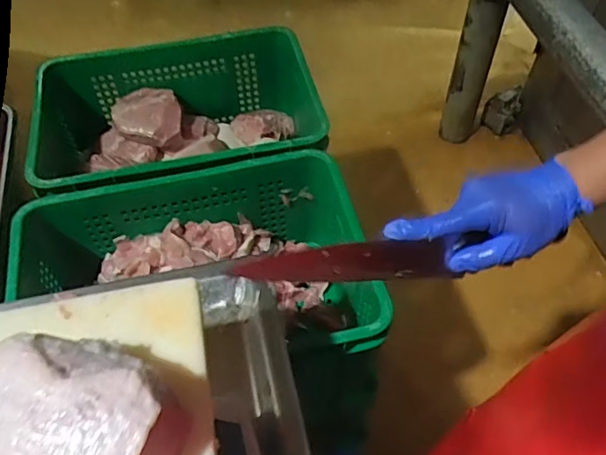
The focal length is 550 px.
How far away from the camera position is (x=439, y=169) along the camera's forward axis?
1.93 meters

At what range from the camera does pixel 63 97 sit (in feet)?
3.74

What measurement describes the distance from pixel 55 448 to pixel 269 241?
28.43 inches

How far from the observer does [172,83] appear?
118.3 cm

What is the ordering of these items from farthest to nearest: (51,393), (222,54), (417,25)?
(417,25) → (222,54) → (51,393)

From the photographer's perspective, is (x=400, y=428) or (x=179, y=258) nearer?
(x=179, y=258)

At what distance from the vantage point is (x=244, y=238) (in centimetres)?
99.4

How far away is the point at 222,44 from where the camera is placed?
1139 millimetres

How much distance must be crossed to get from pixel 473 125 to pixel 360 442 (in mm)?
1300

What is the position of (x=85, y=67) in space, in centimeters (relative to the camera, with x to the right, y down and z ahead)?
(-44.2, -32.6, 111.1)

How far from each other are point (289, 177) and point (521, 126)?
1336 mm

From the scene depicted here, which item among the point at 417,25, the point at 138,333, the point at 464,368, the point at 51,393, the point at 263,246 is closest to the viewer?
the point at 51,393

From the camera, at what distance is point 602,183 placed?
45.7 cm

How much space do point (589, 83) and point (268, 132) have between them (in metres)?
0.69

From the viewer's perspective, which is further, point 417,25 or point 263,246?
point 417,25

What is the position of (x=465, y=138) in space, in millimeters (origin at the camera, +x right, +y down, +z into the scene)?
(600, -328, 2013)

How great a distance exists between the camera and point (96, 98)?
1164 mm

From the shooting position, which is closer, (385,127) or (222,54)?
(222,54)

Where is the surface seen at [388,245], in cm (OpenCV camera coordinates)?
(6.9, 1.4, 43.8)

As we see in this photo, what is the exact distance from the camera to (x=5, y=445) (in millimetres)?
329

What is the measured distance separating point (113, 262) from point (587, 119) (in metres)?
1.44

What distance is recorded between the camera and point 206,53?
114.9 centimetres

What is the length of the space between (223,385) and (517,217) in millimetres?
361
